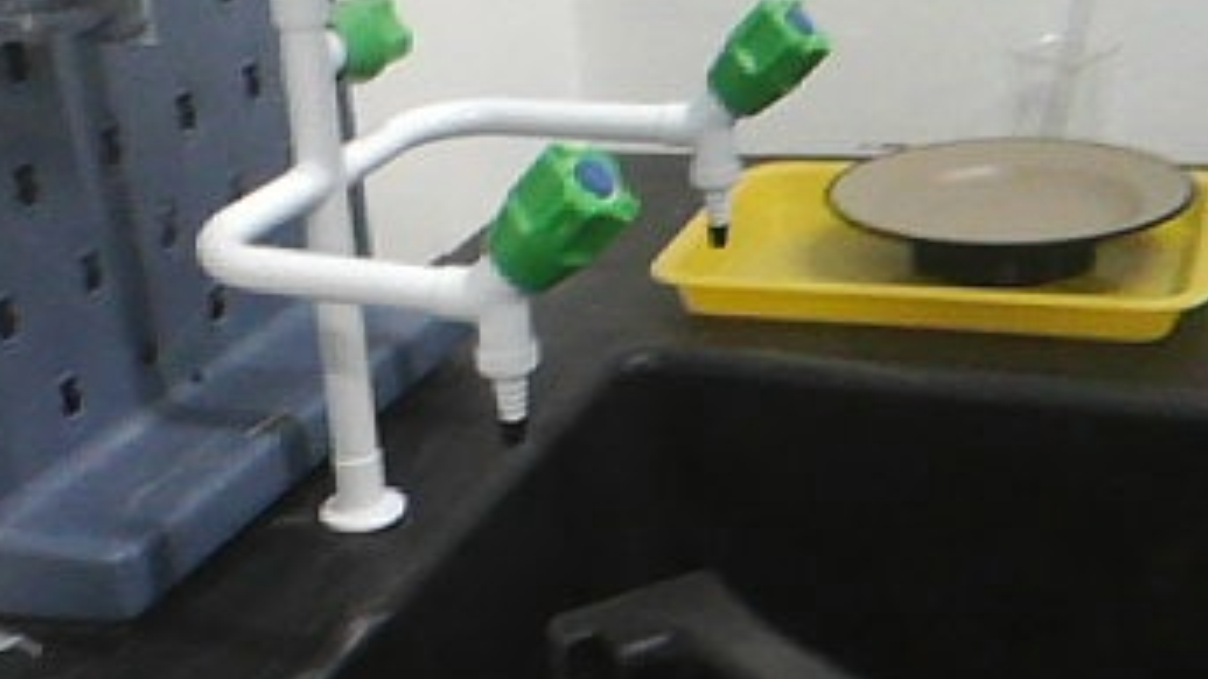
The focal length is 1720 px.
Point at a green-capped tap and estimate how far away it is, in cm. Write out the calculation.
Location: (558, 215)
Edge pixels: (500, 272), (614, 159)
Size in pixels = √((614 − 500)² + (272 − 159)²) = 161 px
Real size ≈ 6.2 cm
Distance = focal length × real size / size in pixels = 1720 × 6.2 / 161 = 66.2 cm
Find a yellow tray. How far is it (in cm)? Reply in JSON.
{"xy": [793, 264], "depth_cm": 114.1}
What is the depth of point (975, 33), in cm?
136.1
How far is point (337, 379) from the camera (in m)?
0.882
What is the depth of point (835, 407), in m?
1.032
